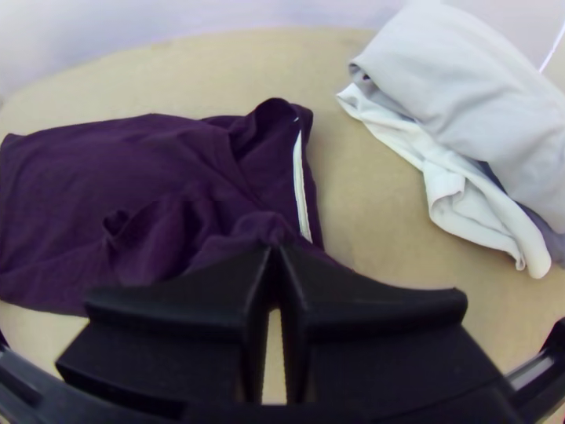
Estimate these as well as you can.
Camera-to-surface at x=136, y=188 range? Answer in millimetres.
roughly 234 mm
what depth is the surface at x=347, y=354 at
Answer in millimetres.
roughly 38 mm
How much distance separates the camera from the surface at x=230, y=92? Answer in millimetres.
roughly 303 mm
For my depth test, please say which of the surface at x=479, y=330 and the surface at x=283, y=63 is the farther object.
the surface at x=283, y=63
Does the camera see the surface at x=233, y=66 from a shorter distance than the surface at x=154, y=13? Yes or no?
yes
